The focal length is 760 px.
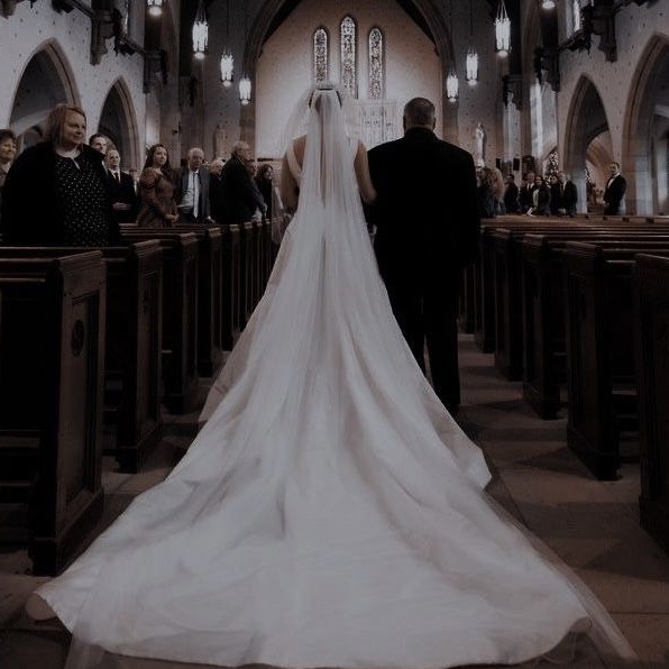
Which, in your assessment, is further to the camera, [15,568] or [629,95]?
[629,95]

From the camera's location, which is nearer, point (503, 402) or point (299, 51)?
point (503, 402)

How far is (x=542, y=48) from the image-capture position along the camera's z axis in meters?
16.4

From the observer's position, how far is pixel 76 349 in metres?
2.42

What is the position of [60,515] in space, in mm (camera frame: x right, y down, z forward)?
(-804, 530, 2263)

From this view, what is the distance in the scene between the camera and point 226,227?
5.73m

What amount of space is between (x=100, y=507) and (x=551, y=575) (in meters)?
1.51

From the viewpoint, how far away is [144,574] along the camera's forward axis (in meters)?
1.95

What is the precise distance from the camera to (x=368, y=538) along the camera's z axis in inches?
84.9

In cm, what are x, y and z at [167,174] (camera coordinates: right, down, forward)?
(-163, -156, 743)

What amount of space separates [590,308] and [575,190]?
12.2 meters

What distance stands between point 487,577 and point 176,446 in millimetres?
1888

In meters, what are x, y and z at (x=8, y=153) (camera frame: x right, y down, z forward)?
(-2.19, -1.22, 5.13)

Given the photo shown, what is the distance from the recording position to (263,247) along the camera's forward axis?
8730 mm

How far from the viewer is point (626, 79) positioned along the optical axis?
13.3 m

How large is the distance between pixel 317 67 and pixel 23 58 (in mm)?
13030

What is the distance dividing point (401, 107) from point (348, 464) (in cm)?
2068

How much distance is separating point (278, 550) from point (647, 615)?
96cm

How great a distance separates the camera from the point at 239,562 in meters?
2.03

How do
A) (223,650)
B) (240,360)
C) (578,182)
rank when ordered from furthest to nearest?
(578,182), (240,360), (223,650)

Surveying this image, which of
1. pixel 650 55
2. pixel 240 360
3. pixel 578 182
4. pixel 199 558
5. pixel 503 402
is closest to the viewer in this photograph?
pixel 199 558

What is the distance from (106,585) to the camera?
187 cm

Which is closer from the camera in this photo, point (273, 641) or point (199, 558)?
point (273, 641)
